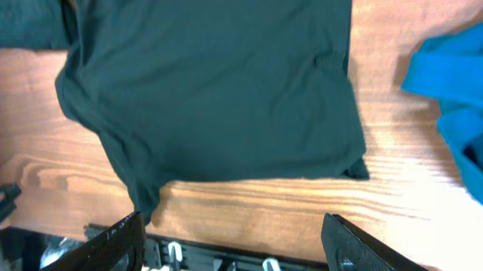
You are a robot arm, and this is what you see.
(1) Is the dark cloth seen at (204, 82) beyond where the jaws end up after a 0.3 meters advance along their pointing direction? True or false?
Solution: True.
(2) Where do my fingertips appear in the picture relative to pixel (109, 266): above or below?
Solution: Above.
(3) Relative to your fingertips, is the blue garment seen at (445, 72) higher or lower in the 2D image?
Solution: Higher.
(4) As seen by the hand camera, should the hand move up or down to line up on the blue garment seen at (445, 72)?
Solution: Up.
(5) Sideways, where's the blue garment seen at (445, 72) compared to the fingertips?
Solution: Right by 0.237 meters.
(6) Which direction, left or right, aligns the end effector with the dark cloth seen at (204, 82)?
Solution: Left.
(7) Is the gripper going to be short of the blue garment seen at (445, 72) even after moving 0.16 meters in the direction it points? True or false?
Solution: True.
